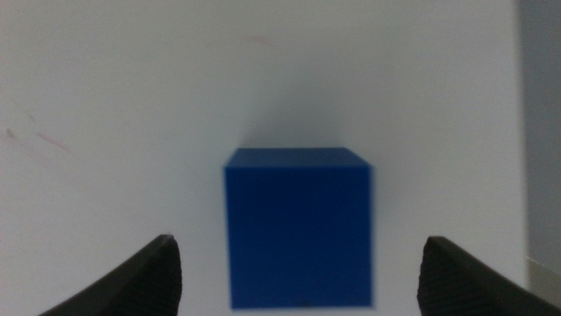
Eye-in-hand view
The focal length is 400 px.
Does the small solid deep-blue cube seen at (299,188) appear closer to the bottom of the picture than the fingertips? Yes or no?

No.

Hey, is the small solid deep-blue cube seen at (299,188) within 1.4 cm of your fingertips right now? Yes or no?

No.

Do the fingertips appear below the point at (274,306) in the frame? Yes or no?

No.

